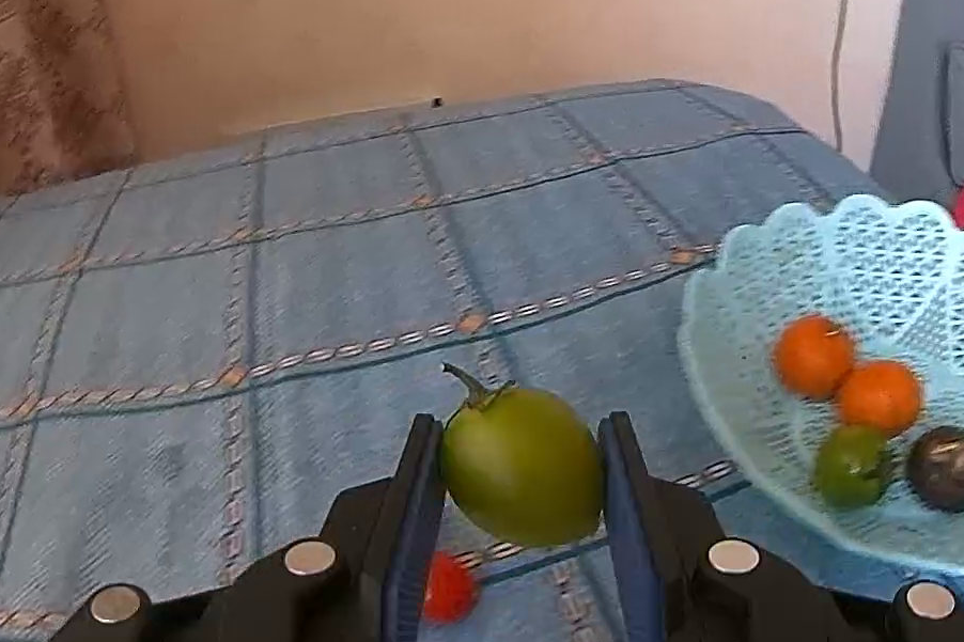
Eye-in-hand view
To back away from the basket at x=929, y=295, should the gripper move toward the right or left side of the image?

left

On a centred gripper, which side is a bumper pad against the basket at x=929, y=295 least needed, left or right?

left

